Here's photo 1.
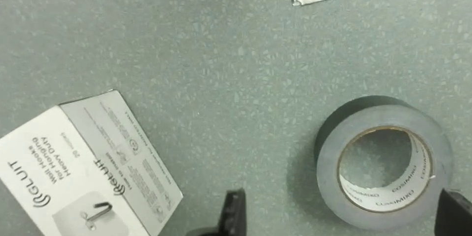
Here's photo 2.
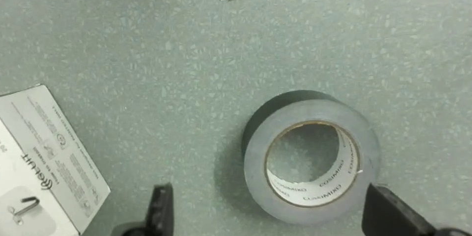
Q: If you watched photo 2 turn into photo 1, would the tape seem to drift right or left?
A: right
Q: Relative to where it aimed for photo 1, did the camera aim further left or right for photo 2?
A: right
